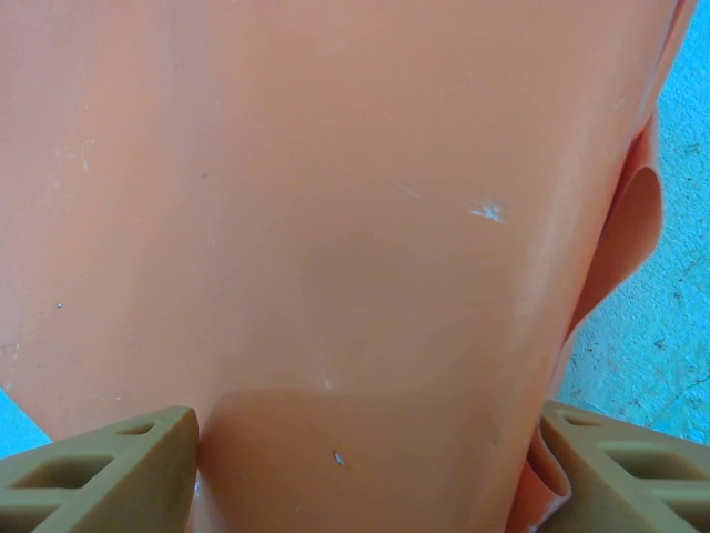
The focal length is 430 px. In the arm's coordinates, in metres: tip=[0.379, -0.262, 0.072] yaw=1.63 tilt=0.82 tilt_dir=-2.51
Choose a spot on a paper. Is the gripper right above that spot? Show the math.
Paper: at (334, 222)
Going straight down, the gripper lands at: (354, 421)
Gap right in the image ≈ 0.007 m, after correcting for the viewing angle (in raw pixels, the point is left of the landing spot)
Gap up in the image ≈ 0.038 m
Image right, in the arm's axes = (cos(yaw), sin(yaw)) = (cos(1.63), sin(1.63)) = (-0.059, 0.998)
Image up, in the arm's axes = (-sin(yaw), cos(yaw)) = (-0.998, -0.059)
Move = gap right × image right + gap up × image up = 0.007 × (-0.059, 0.998) + 0.038 × (-0.998, -0.059) = (-0.038, 0.005) m
New position = tip + move = (0.379, -0.262) + (-0.038, 0.005) = (0.341, -0.257) m
Length of the move = √((-0.038)² + 0.005²) = 0.038 m
Lined up (within 0.02 m)? 0.038 ≥ 0.02, so no
